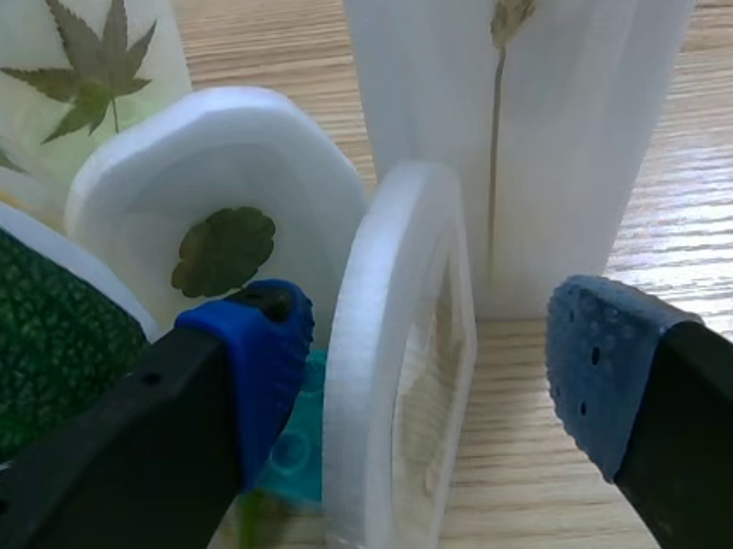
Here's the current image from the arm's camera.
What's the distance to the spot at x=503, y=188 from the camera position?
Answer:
12.2 centimetres
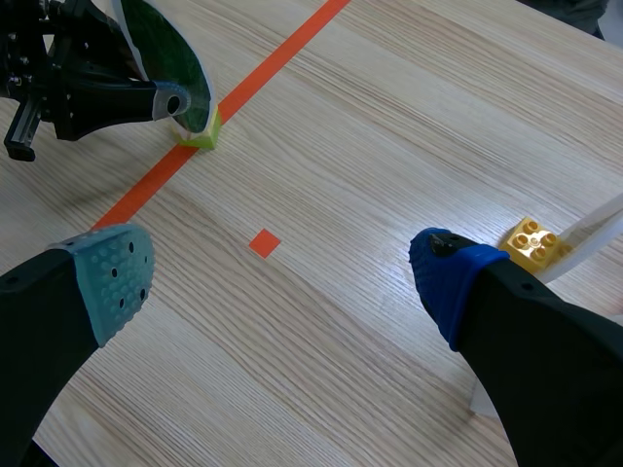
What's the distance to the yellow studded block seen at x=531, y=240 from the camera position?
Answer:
29.7 centimetres
